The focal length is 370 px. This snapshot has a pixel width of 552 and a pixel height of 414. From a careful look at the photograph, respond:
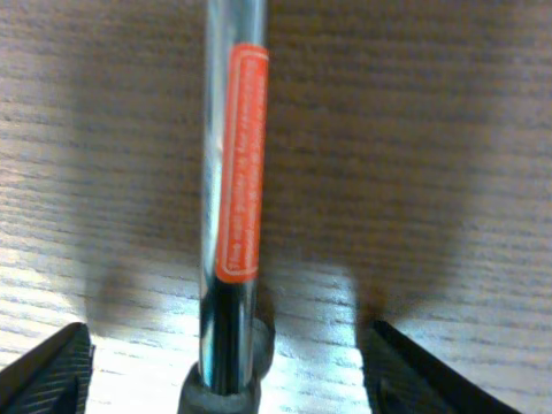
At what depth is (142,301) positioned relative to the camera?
0.318ft

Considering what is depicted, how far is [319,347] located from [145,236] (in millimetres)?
54

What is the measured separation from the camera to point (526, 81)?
0.08m

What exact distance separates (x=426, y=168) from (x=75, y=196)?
8.2 cm

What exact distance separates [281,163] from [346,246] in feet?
0.08

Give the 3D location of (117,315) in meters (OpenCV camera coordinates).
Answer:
(-0.043, 0.030, 0.099)

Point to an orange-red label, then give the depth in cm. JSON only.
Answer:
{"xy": [240, 162], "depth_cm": 5.4}

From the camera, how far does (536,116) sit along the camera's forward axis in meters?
0.08

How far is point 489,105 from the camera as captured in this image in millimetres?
79

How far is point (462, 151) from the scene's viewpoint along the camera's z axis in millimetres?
82

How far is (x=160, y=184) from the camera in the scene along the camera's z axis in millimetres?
86

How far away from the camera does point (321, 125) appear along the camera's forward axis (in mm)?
81

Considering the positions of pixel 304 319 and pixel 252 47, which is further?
pixel 304 319

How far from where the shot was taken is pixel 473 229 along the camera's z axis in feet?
0.29

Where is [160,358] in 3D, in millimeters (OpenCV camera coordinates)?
(-33, 43, 103)

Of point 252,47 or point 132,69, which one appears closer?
point 252,47

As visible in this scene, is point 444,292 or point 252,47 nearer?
point 252,47

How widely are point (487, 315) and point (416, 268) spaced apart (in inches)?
0.87
